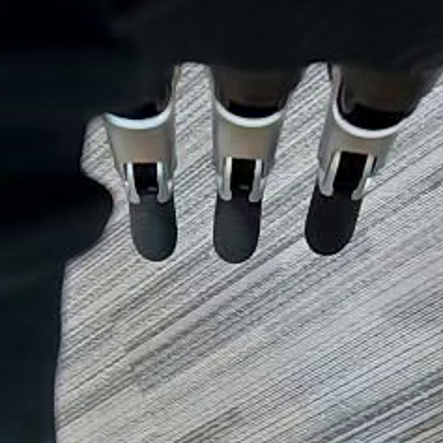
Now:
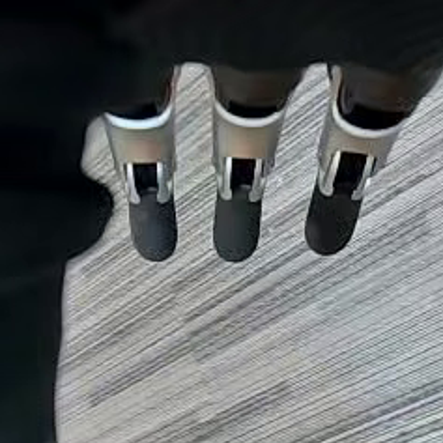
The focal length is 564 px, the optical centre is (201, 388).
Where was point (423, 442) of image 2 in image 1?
out of view
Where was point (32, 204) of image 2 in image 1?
on the gripper
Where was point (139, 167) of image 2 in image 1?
on the gripper
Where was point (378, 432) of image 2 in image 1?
out of view
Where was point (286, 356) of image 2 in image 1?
[235, 380]
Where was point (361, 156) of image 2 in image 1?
on the gripper
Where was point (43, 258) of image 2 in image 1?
on the gripper
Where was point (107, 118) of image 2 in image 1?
on the gripper
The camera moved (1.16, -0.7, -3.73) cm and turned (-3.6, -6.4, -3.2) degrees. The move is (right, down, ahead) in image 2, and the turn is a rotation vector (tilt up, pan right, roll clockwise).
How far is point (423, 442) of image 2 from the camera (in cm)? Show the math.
Match in image 1: out of view, so can't triangulate
Estimated depth ~ 63.7 cm
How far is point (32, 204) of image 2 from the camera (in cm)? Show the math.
Match in image 1: it moves with the camera, so can't triangulate
Estimated depth ~ 4.9 cm
